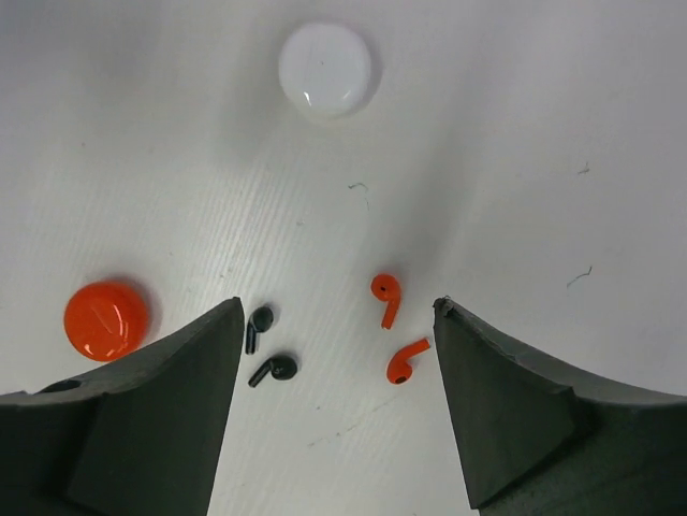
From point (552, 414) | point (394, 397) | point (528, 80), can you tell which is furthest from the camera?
point (394, 397)

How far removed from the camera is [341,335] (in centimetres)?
25.1

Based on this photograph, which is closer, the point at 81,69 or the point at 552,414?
the point at 552,414

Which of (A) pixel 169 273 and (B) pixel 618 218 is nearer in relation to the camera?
(B) pixel 618 218

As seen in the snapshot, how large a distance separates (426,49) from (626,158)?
0.123m

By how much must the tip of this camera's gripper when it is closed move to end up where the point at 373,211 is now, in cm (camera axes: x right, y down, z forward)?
(1.9, -4.4, 9.0)

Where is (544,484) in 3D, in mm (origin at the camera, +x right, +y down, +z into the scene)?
(35, 39, 73)

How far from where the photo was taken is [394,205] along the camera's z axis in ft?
0.782

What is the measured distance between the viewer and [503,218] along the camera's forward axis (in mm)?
234

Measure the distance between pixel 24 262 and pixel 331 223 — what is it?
7.74 inches

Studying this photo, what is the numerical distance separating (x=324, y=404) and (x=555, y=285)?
153mm

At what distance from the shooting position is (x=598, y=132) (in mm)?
224

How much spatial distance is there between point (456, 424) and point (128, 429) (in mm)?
89

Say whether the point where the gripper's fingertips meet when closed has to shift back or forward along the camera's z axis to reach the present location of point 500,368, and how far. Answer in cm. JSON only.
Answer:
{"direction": "back", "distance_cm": 6.0}

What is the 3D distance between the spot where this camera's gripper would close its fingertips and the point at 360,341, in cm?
10.6

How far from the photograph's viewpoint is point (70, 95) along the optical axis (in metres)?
0.245

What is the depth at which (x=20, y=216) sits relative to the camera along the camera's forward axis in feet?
0.845

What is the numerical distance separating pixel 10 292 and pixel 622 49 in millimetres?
386

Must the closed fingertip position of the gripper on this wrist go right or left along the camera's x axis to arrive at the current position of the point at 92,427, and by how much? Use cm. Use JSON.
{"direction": "left", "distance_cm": 3.4}

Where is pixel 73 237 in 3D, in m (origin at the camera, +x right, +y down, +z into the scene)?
(-0.167, -0.014, 0.256)

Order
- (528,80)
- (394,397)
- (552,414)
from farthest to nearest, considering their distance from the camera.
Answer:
(394,397) → (528,80) → (552,414)

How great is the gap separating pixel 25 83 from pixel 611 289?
14.24 inches

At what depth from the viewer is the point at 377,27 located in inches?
8.93

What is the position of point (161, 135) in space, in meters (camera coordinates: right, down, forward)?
(-0.107, -0.072, 0.244)

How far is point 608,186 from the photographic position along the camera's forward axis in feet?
0.746

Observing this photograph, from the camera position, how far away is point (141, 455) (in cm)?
7.4

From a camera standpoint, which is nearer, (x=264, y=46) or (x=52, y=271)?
(x=264, y=46)
